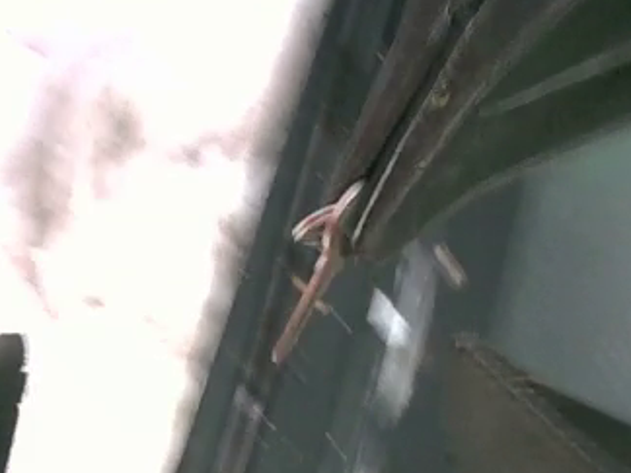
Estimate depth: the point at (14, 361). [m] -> Roughly 0.137 meters.
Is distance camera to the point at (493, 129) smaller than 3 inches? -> no
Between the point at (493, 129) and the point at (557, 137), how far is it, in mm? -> About 19 millimeters, straight-line.
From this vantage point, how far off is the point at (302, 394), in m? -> I'd estimate 0.342 meters.
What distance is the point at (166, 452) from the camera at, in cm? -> Maybe 30.7 centimeters.
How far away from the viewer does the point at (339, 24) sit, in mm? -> Its depth is about 354 millimeters.
